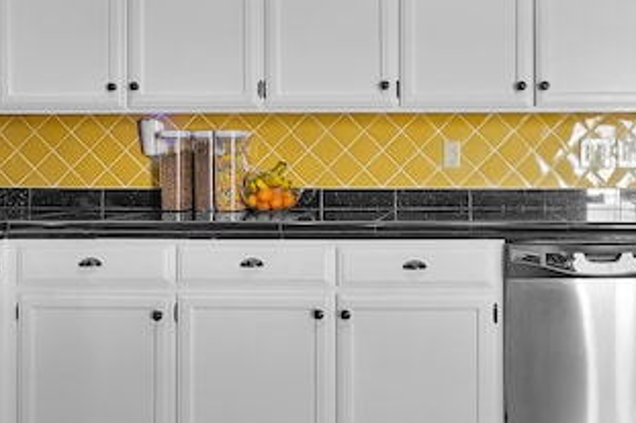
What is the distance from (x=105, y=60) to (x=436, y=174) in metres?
1.37

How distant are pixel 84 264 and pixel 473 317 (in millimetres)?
1300

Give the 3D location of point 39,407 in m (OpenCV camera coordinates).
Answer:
(-0.89, 0.64, 2.52)

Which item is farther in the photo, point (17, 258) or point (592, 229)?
point (17, 258)

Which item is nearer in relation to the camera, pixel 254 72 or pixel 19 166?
pixel 254 72

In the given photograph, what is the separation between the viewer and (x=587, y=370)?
2.08m

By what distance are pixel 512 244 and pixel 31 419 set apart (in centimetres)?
170

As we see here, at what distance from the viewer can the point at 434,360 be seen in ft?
7.23

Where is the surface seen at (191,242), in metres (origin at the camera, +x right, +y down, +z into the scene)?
(-0.40, 0.09, 2.36)

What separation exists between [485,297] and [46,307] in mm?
1459

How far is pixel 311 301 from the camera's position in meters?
2.28

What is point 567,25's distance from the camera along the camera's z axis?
2367 mm

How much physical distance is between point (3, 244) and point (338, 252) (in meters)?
1.12

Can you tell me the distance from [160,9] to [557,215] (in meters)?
1.73

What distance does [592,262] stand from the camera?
204 centimetres

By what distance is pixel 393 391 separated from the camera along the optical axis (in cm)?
224

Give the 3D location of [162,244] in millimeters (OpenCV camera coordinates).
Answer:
(-493, 99, 2380)

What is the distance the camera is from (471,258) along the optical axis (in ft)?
7.09

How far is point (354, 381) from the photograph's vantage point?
227 cm

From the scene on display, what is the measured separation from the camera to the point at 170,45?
106 inches

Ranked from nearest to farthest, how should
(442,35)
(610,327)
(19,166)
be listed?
(610,327)
(442,35)
(19,166)

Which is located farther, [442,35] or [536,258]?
[442,35]

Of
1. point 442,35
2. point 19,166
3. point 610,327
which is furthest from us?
point 19,166
